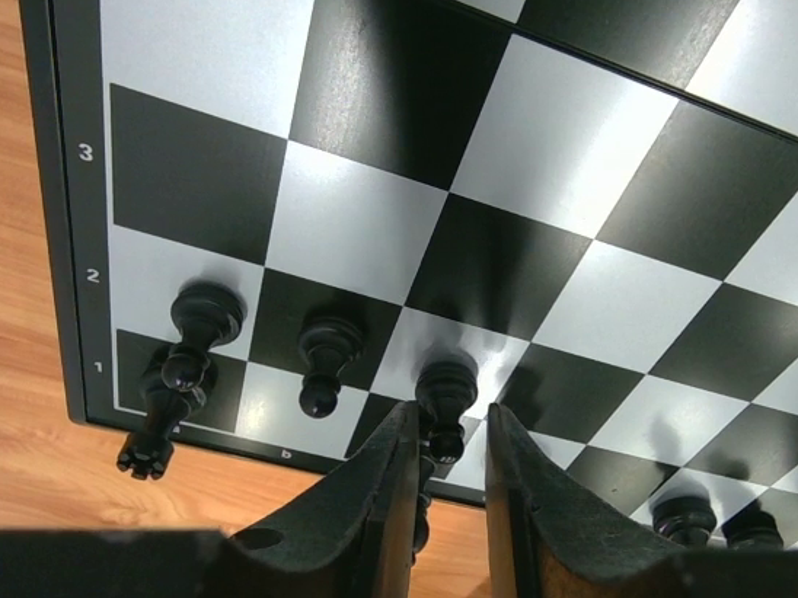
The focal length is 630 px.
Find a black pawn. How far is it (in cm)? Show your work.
Pixel: (331, 339)
Edges: (331, 317), (331, 412)
Span in pixels = 412 − 317 = 95 px
True span ≈ 2.2 cm
Depth = focal length × true span / span in pixels = 630 × 2.2 / 95 = 14.6 cm
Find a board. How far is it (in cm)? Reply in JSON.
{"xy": [679, 195], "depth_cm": 12.2}
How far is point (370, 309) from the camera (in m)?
0.145
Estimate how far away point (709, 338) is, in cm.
14.9
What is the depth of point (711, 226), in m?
0.127
